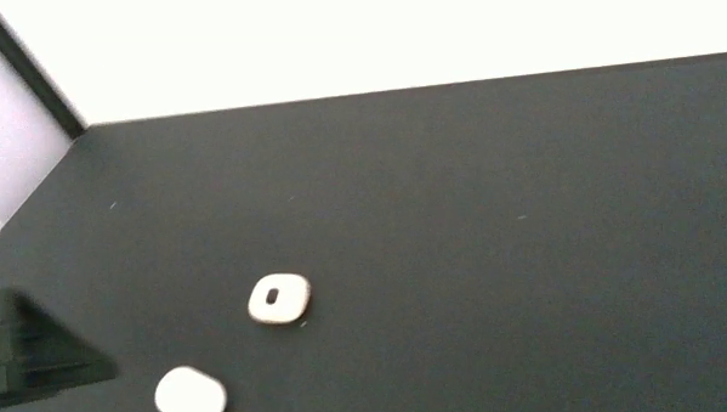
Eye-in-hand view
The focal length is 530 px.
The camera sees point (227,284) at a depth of five hundred eighteen millimetres.
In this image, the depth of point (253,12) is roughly six hundred sixty-two millimetres.
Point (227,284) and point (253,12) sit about three hundred fifty-four millimetres from each other.
